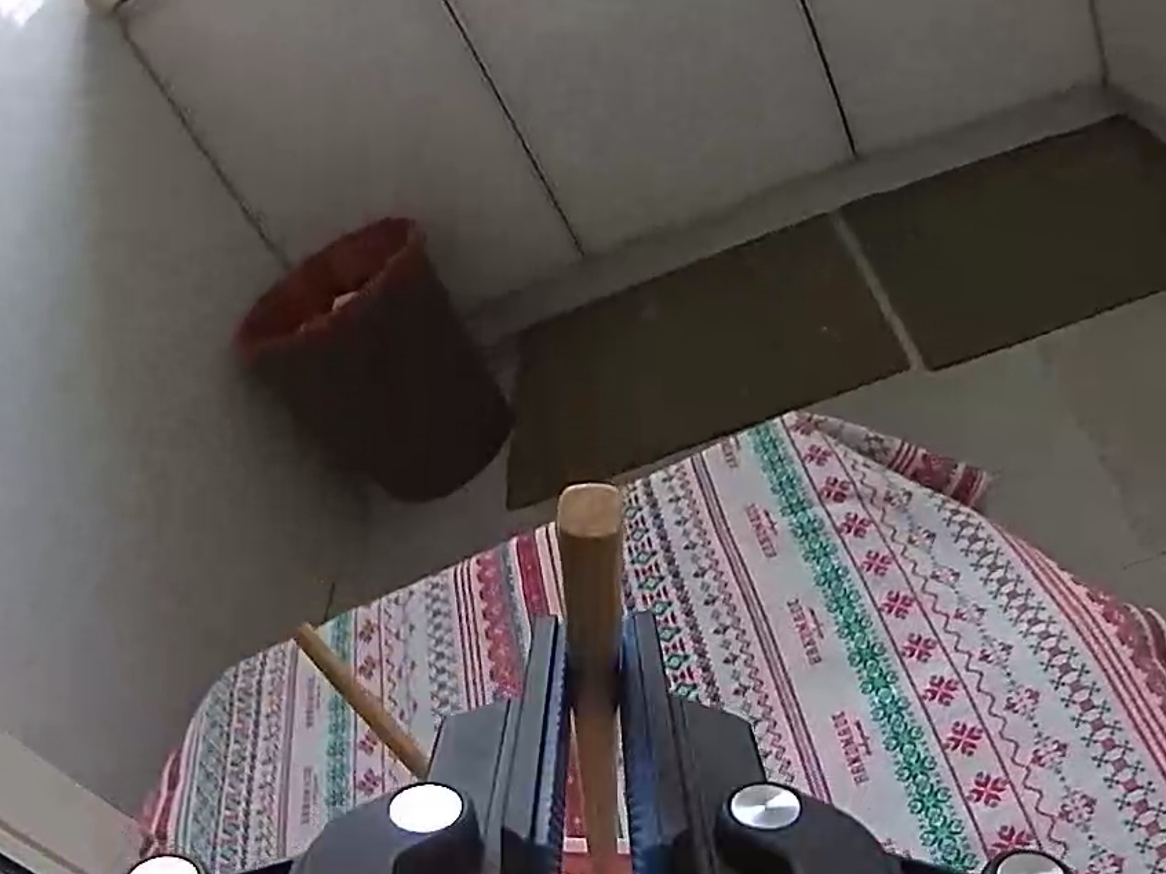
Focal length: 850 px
the red-rimmed dark bin width estimate = 24.1 centimetres
farthest of the striped cloth and the red-rimmed dark bin = the red-rimmed dark bin
Euclidean the red-rimmed dark bin located at column 361, row 342–the striped cloth located at column 921, row 672 = 73.8 centimetres
